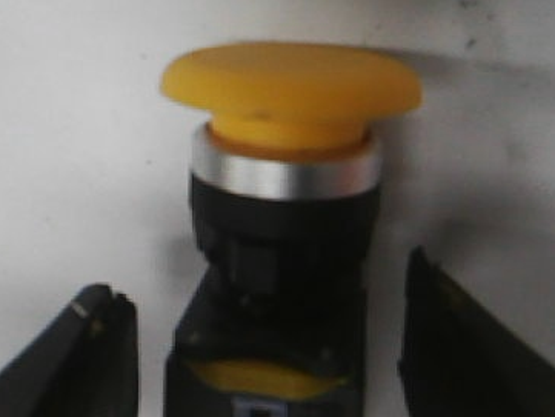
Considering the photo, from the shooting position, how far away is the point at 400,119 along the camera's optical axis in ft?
0.43

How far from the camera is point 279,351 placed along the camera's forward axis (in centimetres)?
10.3

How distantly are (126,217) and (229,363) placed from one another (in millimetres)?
46

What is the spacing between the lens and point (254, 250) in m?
0.10

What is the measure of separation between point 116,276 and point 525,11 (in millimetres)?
87

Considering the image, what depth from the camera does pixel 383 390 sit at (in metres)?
0.15

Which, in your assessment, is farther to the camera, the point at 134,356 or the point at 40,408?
the point at 134,356

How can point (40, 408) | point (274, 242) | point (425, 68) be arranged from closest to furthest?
1. point (40, 408)
2. point (274, 242)
3. point (425, 68)

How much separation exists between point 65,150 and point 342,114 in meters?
0.06

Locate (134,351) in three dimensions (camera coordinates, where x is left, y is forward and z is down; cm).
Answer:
(2.2, 11.8, 2.2)

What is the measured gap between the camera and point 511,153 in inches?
5.11

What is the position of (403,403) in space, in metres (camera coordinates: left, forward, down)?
(-0.023, 0.147, 0.036)

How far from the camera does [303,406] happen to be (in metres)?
0.11

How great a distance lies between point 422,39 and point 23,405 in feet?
0.27

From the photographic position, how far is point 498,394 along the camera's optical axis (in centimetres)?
8.2

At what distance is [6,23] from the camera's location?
0.432ft

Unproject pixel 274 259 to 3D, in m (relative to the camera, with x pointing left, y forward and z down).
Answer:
(0.000, 0.104, 0.007)

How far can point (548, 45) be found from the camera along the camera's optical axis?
12.4 centimetres

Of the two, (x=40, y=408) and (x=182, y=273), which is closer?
(x=40, y=408)

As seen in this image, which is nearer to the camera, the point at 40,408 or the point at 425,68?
the point at 40,408

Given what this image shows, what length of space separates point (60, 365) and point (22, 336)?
0.222 ft

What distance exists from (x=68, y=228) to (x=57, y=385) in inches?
2.43

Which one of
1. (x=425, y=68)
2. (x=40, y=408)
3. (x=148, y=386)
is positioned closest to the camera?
(x=40, y=408)
